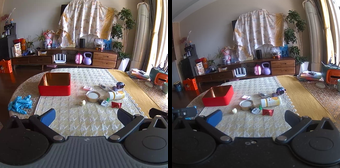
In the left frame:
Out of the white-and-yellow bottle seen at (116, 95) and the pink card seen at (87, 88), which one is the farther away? The pink card, I'd say.
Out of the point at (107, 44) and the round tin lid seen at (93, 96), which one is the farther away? The point at (107, 44), I'd say.
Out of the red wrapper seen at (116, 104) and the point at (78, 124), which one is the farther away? The red wrapper seen at (116, 104), I'd say.
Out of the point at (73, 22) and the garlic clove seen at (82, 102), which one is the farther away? The point at (73, 22), I'd say.
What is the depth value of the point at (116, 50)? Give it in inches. The depth is 78.1 in.
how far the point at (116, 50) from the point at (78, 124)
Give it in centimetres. roughly 199.8 cm
